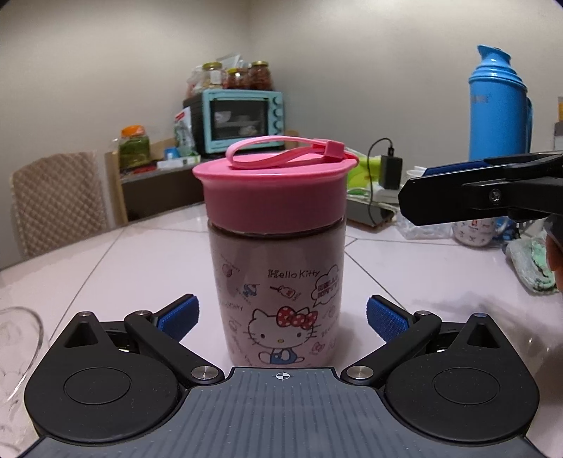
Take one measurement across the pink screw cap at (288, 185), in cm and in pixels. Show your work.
Actual span ~ 7.3 cm
Opposite edges: (202, 185), (346, 185)
Span in pixels = 346 - 202 = 144 px
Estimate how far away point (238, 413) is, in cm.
4.4
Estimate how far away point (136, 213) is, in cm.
104.3
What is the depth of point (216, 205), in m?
0.124
